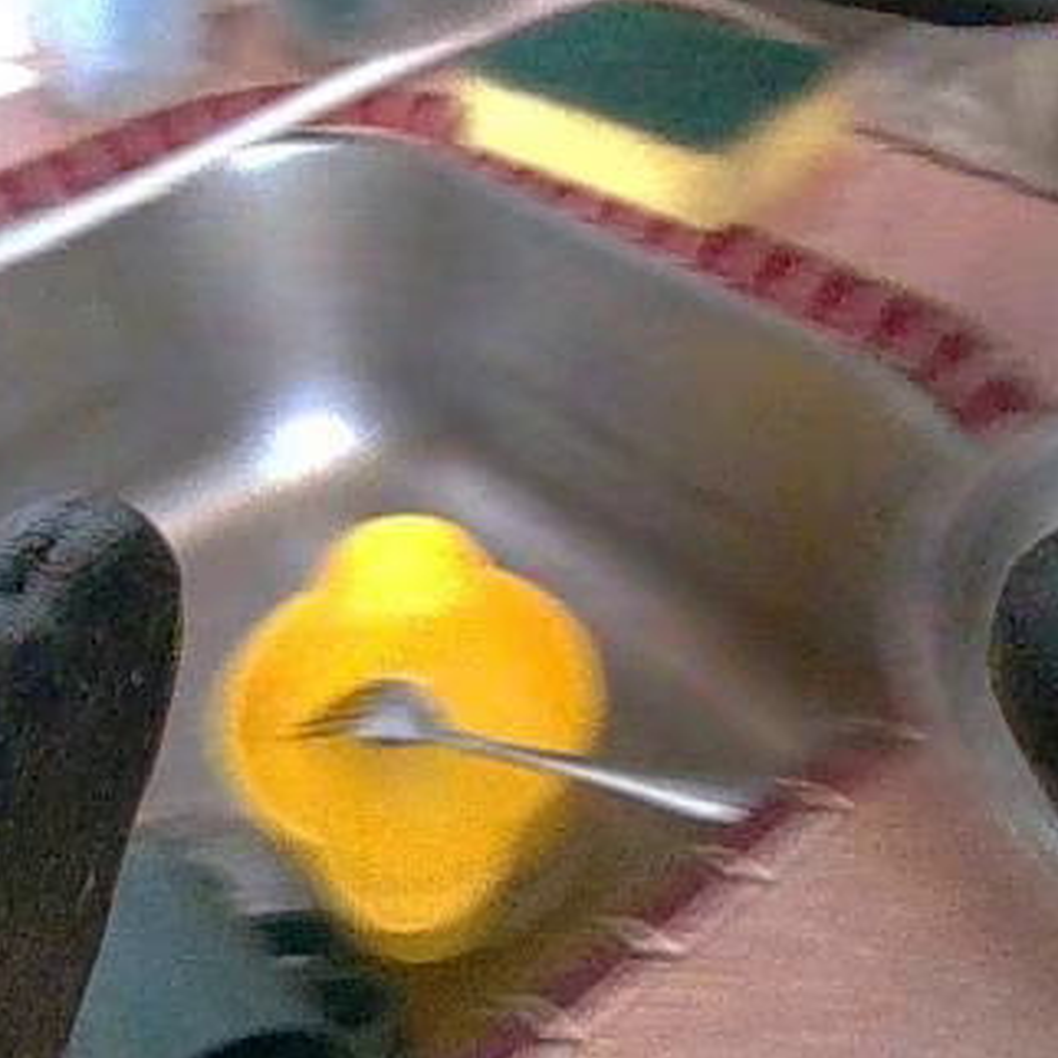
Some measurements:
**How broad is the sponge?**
10.8 centimetres, roughly.

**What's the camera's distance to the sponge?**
Around 36.8 centimetres.

